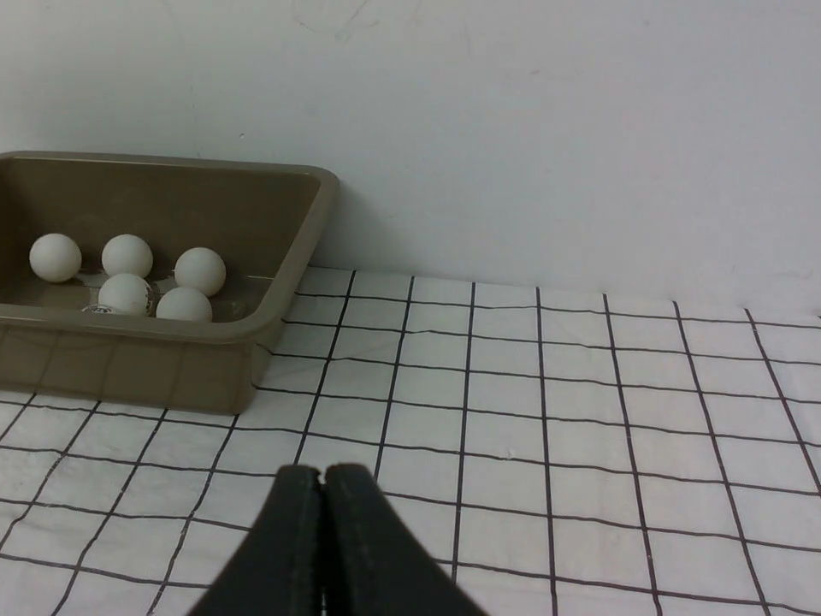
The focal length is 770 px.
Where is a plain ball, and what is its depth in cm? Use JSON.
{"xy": [54, 251], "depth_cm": 63.0}
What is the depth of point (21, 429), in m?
0.504
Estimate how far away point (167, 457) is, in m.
0.475
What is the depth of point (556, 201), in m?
0.568
